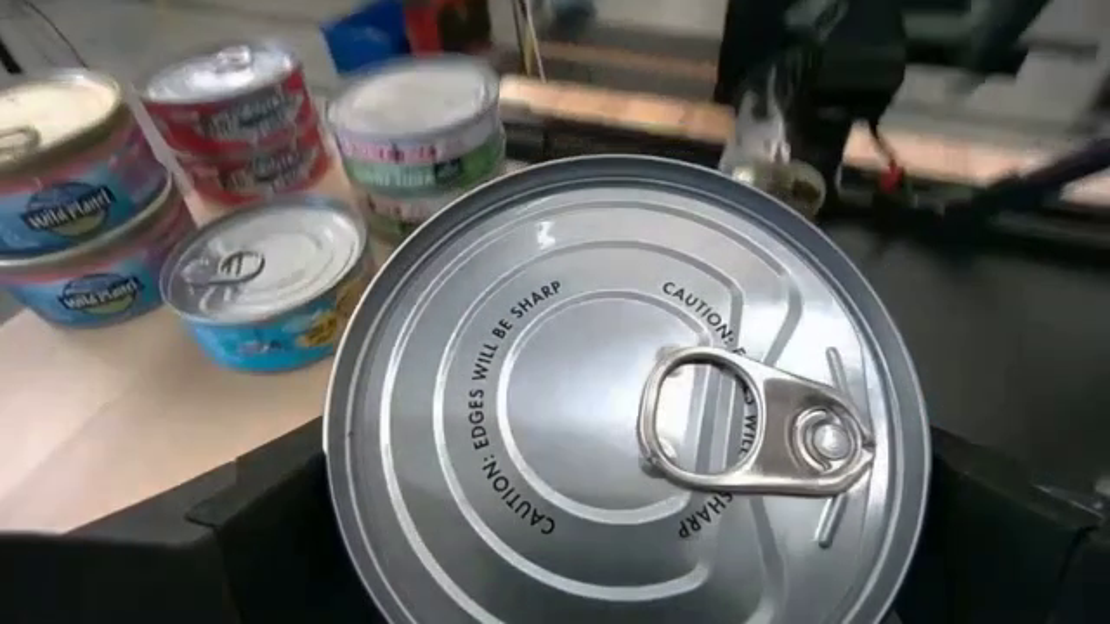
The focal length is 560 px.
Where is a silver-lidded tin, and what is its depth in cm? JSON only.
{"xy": [618, 408], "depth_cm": 8.2}
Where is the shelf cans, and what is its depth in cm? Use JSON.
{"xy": [261, 283], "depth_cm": 22.2}
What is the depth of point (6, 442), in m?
0.217
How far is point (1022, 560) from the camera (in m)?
0.065
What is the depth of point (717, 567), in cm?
7.6
